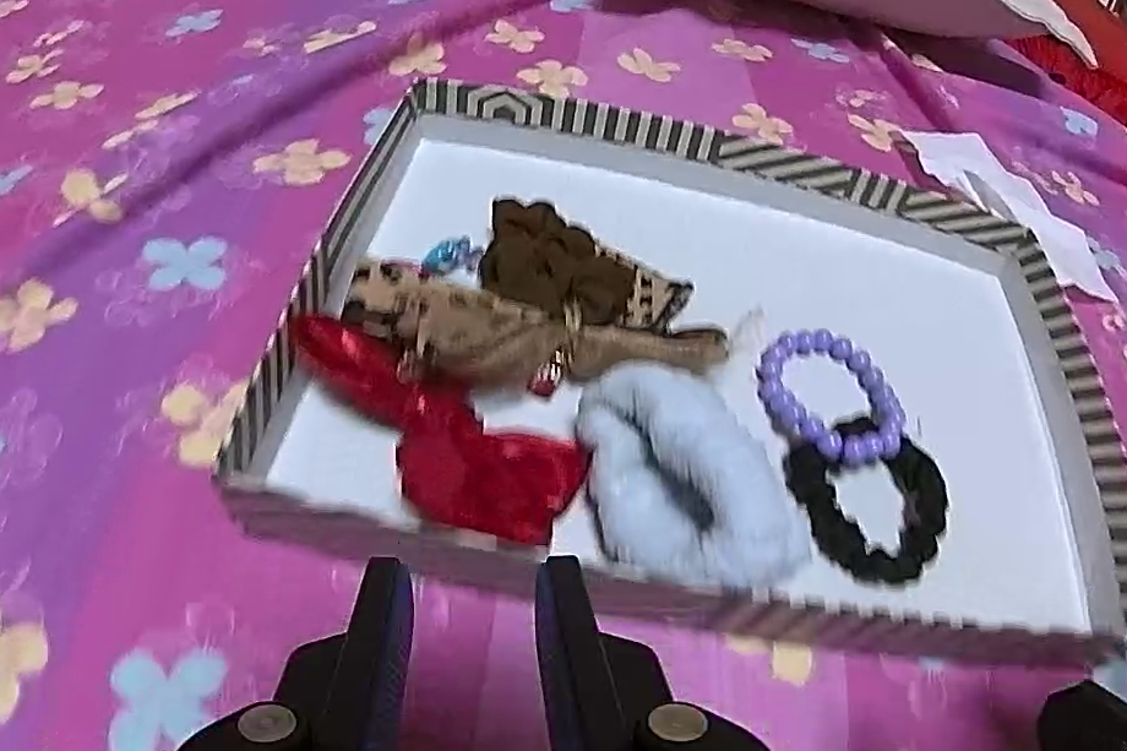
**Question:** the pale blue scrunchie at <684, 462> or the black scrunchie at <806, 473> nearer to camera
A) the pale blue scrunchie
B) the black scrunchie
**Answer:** A) the pale blue scrunchie

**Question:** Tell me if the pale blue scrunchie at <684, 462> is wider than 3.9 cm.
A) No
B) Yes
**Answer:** B) Yes

